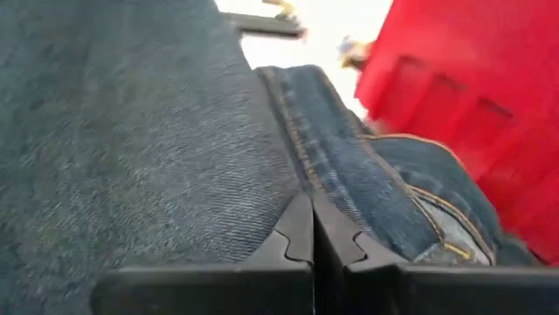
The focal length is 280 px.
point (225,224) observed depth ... 11.5 centimeters
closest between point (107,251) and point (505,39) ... Point (107,251)
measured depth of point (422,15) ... 21.5 centimeters
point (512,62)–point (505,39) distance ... 1.5 centimeters
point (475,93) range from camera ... 19.7 centimeters
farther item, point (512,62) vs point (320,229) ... Point (512,62)
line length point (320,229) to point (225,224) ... 4.9 centimeters
